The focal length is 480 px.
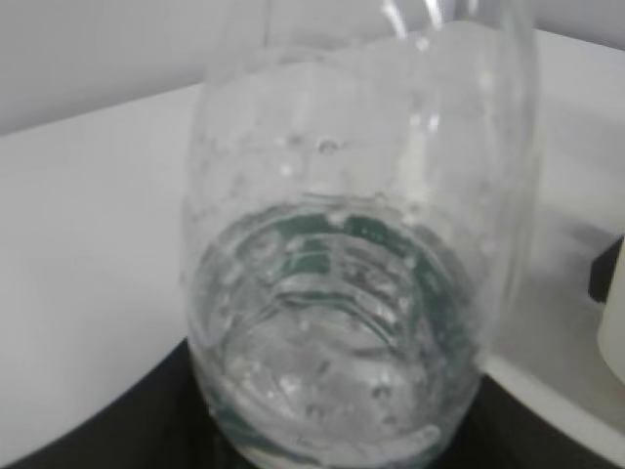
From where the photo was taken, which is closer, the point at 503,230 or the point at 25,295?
the point at 25,295

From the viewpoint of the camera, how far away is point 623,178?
1.095ft

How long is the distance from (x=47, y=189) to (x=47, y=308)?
100 millimetres

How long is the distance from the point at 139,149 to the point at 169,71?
0.401 ft

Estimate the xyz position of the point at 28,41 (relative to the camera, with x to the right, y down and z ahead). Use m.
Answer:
(-0.192, -0.120, 0.328)

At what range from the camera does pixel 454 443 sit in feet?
0.291

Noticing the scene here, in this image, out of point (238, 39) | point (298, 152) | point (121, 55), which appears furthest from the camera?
point (238, 39)

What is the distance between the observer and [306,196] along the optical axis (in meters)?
0.287

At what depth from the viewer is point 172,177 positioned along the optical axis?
0.298 metres

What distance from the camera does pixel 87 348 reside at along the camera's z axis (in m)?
0.190

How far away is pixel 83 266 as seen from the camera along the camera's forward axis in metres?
0.227

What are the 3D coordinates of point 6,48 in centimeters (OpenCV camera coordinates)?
(-20.3, -11.2, 32.0)

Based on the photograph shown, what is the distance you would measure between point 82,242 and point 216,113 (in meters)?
0.161

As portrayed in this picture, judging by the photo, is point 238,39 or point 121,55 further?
point 238,39

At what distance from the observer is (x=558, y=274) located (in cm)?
24.5

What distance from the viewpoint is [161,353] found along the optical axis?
0.623 ft

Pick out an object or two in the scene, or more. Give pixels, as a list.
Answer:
- bottle (343,292)

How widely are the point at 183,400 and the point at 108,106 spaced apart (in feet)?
1.172
